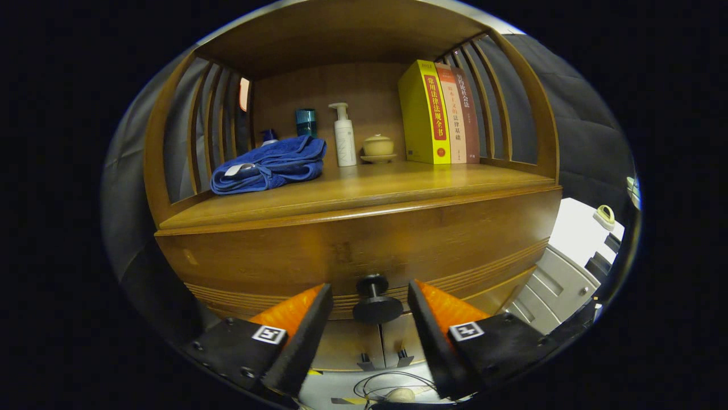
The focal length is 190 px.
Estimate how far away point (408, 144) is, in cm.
47.1
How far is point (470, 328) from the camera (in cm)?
6.0
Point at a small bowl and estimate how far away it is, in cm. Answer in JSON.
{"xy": [377, 144], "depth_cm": 42.4}
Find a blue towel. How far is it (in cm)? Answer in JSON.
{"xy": [286, 161], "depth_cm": 24.1}
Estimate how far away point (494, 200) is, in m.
0.148
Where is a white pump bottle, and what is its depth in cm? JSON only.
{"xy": [342, 124], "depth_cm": 42.9}
